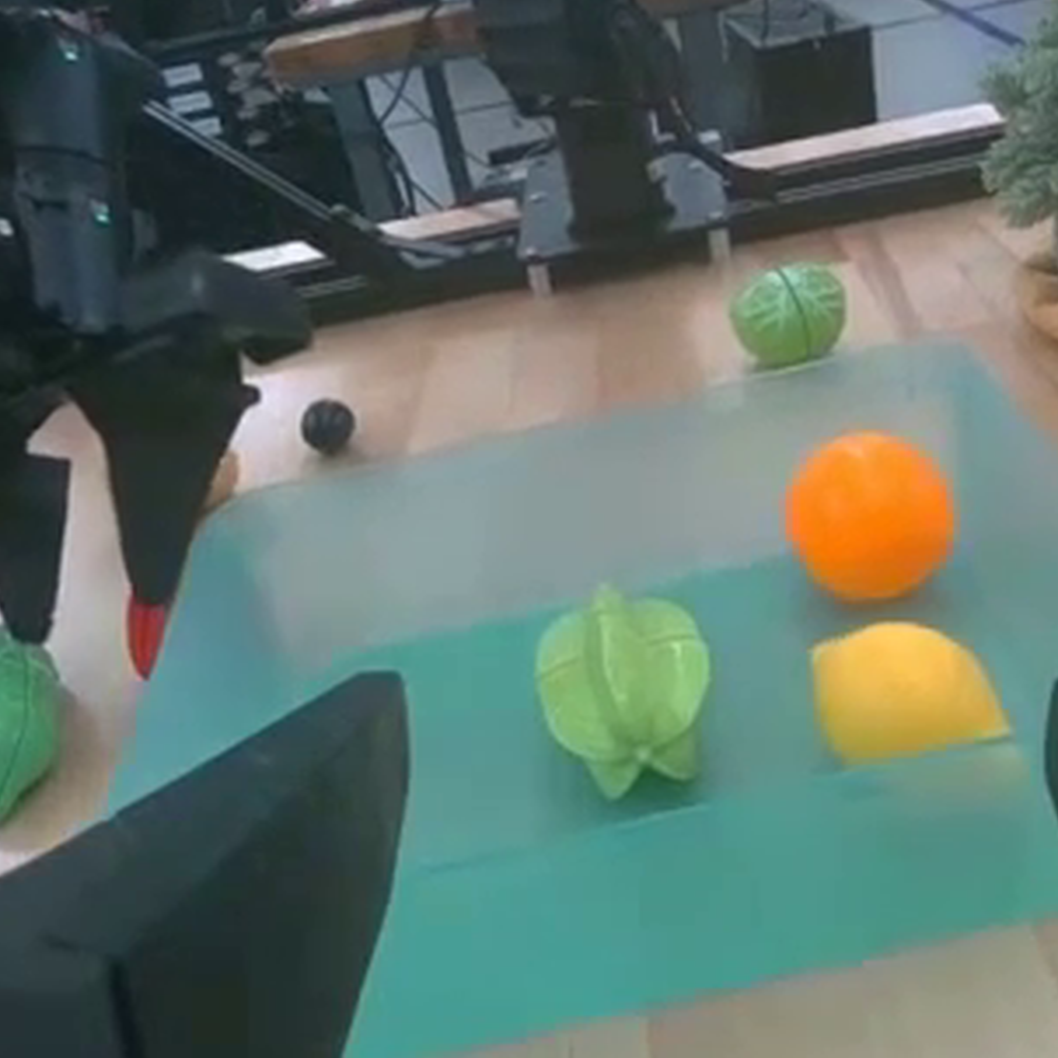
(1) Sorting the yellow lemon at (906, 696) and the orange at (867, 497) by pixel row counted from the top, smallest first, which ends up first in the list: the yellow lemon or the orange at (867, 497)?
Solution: The orange.
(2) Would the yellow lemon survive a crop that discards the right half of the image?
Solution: No.
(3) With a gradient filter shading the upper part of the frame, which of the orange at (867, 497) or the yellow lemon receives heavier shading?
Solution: The orange.
